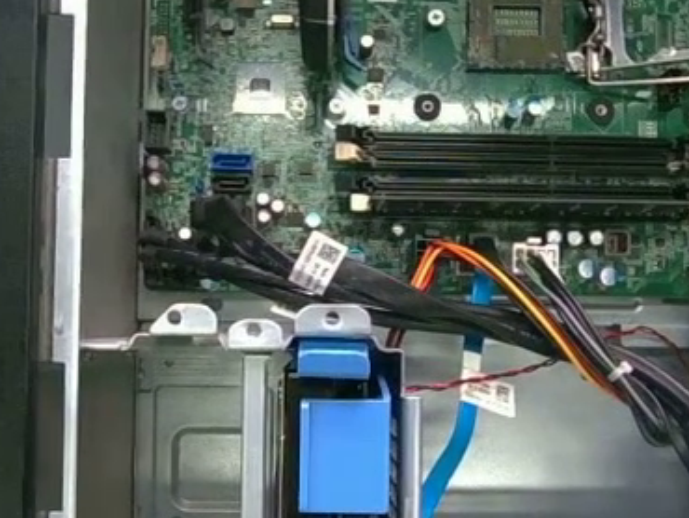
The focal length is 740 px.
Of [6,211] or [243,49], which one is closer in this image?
[6,211]

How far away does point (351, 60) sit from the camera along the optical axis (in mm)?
317

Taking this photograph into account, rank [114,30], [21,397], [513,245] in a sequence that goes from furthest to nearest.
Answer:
1. [513,245]
2. [114,30]
3. [21,397]

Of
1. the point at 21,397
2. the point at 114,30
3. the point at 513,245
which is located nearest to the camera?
the point at 21,397

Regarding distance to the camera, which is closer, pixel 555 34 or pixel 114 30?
pixel 114 30

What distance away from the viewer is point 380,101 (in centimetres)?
32.0

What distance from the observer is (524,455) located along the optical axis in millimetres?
325

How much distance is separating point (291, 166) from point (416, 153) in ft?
0.172

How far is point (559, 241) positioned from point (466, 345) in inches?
2.76

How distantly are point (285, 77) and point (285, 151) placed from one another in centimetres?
3.2

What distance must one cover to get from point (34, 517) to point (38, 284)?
4.9 centimetres

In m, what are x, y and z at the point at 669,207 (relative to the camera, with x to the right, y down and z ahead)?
(0.131, -0.020, 0.303)

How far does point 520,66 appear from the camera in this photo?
0.322 metres

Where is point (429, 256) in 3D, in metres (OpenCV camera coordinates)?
(0.032, -0.001, 0.281)

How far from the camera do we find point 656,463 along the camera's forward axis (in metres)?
0.326

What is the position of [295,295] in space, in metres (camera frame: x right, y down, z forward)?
(-0.017, 0.012, 0.249)

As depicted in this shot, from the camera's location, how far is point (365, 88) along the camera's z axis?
32.0 centimetres

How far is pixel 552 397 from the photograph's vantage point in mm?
328

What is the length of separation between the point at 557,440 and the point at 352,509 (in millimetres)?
187

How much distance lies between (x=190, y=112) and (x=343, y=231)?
8.2 centimetres

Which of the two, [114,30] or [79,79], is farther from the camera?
[114,30]

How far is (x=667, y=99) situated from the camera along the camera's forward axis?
1.040 ft

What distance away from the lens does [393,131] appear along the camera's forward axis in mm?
312
